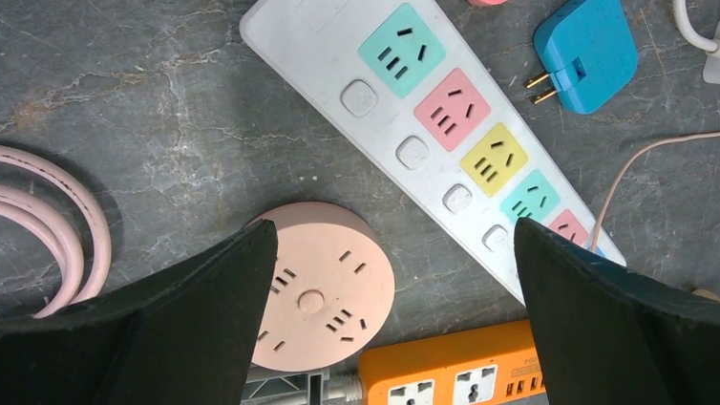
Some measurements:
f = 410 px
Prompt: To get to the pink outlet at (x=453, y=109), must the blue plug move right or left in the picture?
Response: left

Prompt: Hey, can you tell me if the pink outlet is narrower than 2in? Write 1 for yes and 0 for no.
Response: 1

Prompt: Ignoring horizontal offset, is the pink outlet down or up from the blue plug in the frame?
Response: down

